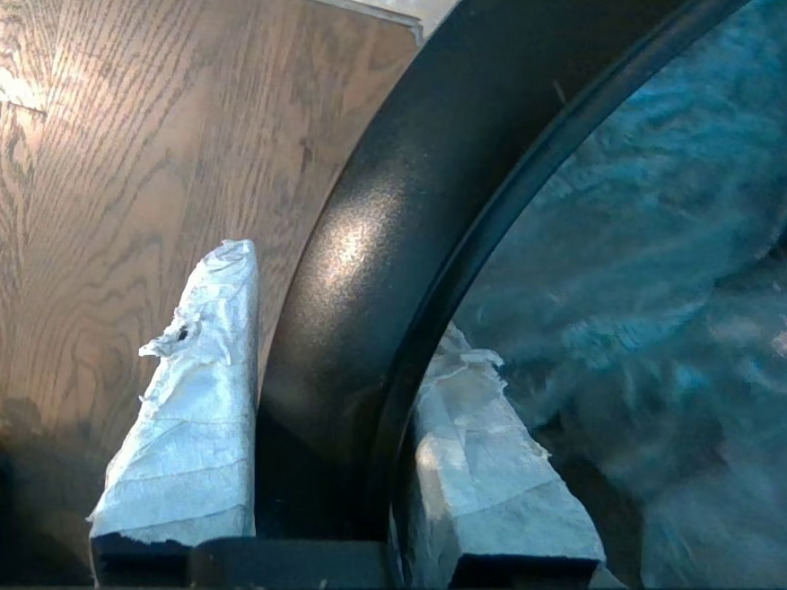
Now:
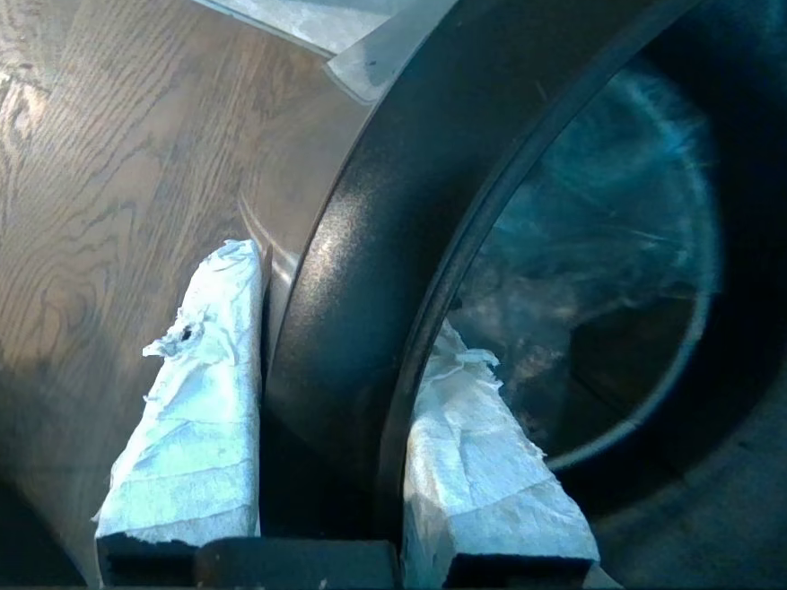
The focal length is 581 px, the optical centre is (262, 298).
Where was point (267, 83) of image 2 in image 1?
[306, 65]
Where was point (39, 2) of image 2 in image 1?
[17, 4]
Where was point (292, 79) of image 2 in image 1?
[339, 55]
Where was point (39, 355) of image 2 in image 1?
[79, 418]
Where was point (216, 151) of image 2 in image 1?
[250, 161]
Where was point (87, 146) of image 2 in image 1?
[96, 174]
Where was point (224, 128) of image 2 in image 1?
[257, 131]
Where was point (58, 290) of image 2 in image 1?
[88, 345]
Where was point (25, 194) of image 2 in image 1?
[36, 237]
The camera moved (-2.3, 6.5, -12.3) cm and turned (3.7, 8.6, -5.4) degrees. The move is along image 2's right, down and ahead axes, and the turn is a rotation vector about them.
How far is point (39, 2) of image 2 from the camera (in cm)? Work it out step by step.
In image 1: (17, 4)
Lens distortion: small
With the camera's turn undone = (17, 4) rotated by (-3.7, -8.6, 5.4) degrees = (-54, 4)
Parallax in x = -54 - 39 = -93 px
Pixels from centre = -54 - 262 = -316 px
Depth = (focal length * move right - pixels from centre * move ahead) / parallax = (581 * (-2.3) - (-316) * (-12.3)) / (-93) = (-1336.3 - 3886.8) / (-93) = -5223.1 / (-93) = 56.2 cm
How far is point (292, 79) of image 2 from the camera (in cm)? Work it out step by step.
In image 1: (339, 55)
Lens distortion: small
With the camera's turn undone = (339, 55) rotated by (-3.7, -8.6, 5.4) degrees = (271, 104)
Parallax in y = 104 - 79 = 25 px
Pixels from centre = 104 - 298 = -194 px
Depth = (focal length * move down - pixels from centre * move ahead) / parallax = (581 * 6.5 - (-194) * (-12.3)) / 25 = (3776.5 - 2386.2) / 25 = 1390.3 / 25 = 55.6 cm
